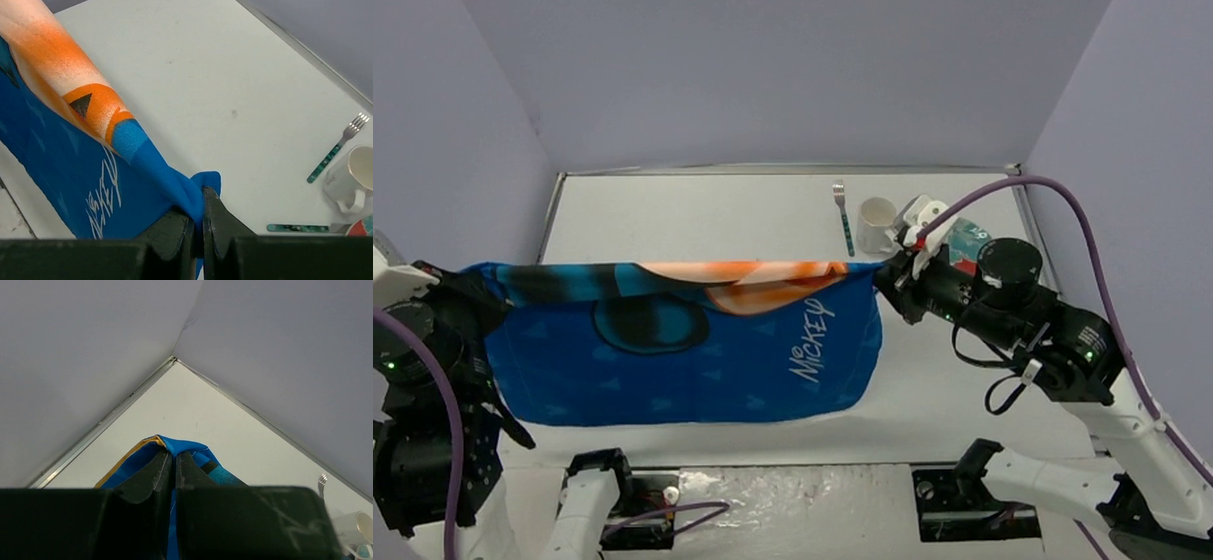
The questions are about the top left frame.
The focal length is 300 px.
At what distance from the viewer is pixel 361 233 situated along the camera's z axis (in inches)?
19.86

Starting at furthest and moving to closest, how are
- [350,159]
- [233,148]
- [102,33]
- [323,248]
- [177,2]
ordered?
[177,2] → [102,33] → [233,148] → [350,159] → [323,248]

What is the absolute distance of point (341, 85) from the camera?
2.292 ft

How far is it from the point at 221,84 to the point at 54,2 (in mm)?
483

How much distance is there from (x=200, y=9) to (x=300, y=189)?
1.716 feet

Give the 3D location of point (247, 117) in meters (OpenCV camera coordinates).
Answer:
(0.132, -0.048, 0.629)

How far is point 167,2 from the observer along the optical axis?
785mm

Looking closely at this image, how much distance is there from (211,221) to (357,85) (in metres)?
0.74

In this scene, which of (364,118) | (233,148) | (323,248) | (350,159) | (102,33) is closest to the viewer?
(323,248)

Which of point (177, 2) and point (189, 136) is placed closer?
point (189, 136)

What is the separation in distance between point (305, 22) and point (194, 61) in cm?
29.3

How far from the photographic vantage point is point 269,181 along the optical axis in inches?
22.15

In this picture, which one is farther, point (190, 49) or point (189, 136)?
point (190, 49)

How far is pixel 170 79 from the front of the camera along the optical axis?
0.66m

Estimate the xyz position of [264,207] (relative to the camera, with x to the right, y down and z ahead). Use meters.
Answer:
(0.143, 0.123, 0.537)

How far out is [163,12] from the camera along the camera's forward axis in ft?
2.52

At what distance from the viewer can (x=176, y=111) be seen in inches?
24.58

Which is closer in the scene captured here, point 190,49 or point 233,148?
point 233,148

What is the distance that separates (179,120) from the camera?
61.4 centimetres

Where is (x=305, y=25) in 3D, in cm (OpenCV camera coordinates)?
(29.3, -28.4, 72.2)

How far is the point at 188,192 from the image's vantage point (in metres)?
0.11

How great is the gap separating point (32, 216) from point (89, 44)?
0.40 m

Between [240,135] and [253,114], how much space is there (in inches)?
2.39
